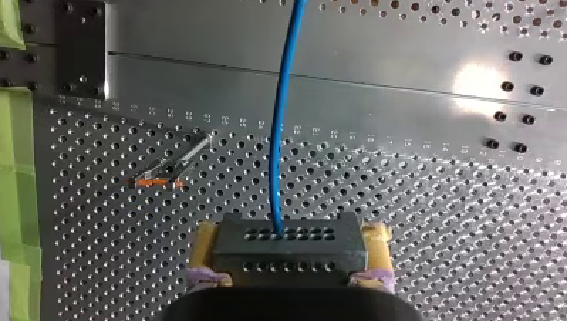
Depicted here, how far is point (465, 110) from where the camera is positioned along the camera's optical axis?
449 millimetres

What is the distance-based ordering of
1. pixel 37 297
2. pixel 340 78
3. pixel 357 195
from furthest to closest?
1. pixel 37 297
2. pixel 357 195
3. pixel 340 78

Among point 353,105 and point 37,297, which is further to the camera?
point 37,297

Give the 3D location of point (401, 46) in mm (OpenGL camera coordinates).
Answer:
(119, 115, -437)

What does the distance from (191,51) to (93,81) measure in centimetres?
11.1

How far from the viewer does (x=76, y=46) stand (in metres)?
0.453

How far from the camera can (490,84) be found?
1.447ft

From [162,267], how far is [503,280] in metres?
0.405

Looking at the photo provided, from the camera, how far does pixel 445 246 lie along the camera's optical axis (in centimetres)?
48.9

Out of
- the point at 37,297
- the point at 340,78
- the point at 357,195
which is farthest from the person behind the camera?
the point at 37,297

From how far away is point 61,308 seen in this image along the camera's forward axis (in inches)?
21.28

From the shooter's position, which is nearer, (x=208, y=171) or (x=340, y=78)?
(x=340, y=78)

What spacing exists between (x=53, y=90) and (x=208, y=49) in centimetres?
17.7

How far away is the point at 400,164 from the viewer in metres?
0.468

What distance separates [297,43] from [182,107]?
0.141 m

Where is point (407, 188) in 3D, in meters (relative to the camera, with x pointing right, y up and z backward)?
(0.137, -0.031, -0.474)

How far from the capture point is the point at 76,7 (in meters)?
0.444

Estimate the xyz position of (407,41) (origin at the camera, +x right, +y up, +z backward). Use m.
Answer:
(0.124, 0.119, -0.436)

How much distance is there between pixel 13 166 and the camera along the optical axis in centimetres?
49.6

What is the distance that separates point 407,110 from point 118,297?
1.350ft

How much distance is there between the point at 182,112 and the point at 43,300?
0.308 m

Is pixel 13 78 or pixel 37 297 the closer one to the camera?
pixel 13 78

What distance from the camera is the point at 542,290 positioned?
495 mm
